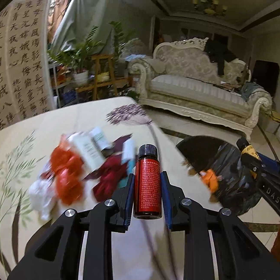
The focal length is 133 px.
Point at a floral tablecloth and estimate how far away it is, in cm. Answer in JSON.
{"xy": [38, 133], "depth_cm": 26.1}
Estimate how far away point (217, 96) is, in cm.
126.8
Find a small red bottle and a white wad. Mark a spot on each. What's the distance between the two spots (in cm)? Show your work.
Small red bottle: at (147, 185), depth ≈ 10.3 cm
White wad: at (39, 194), depth ≈ 11.4 cm
Offset across the image ≈ 13.6 cm
Depth offset = 11.4 − 10.3 = 1.1 cm
Distance = √(offset across the image² + depth offset²) = √(13.6² + 1.1²) = 13.6 cm
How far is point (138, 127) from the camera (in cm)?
29.2
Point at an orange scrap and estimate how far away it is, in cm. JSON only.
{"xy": [210, 180], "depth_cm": 30.0}
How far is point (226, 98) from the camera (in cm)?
124.1
